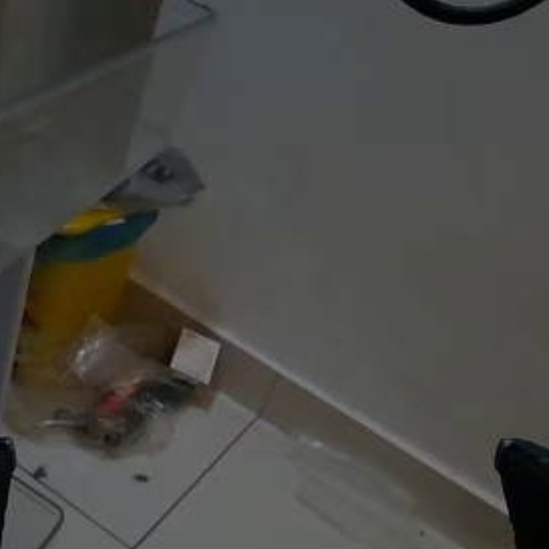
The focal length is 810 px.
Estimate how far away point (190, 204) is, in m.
1.067
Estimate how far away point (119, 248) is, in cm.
104.0
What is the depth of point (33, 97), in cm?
24.1
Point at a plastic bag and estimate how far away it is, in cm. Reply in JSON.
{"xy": [111, 399], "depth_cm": 110.3}
